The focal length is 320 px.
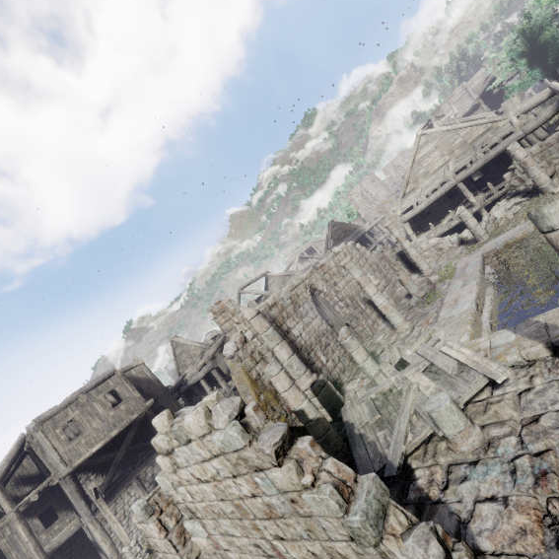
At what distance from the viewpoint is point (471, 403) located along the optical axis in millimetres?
7354

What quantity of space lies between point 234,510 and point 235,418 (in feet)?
6.85

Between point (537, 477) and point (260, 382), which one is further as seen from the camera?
point (260, 382)

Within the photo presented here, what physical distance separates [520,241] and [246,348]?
12.2m

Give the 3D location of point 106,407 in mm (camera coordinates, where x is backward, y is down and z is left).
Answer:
(-18211, 7275, 9826)

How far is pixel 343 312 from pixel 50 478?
58.4 ft

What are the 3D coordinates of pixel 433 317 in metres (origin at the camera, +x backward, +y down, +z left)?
(-12.64, 1.52, -6.13)

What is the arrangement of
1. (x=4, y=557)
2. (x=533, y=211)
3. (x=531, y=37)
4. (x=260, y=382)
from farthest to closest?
(x=531, y=37) → (x=4, y=557) → (x=260, y=382) → (x=533, y=211)

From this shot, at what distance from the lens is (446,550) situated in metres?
3.89

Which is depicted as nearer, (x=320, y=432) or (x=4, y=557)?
(x=320, y=432)

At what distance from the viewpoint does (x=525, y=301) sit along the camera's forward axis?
31.9 feet

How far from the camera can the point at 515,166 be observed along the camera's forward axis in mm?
16898

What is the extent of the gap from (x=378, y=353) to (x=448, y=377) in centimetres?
602

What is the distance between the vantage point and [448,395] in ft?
21.4

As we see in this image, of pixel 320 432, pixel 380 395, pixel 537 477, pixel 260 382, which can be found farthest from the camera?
pixel 260 382

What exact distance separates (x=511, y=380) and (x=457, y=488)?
2813mm

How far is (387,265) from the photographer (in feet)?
72.6

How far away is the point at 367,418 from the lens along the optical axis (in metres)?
8.94

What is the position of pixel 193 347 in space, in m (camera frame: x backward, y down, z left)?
(-27.04, 5.75, 7.30)

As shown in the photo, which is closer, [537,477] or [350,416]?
[537,477]

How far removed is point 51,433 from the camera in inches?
645

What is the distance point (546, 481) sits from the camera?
4.79m

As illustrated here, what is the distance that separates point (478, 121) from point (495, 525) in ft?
76.6
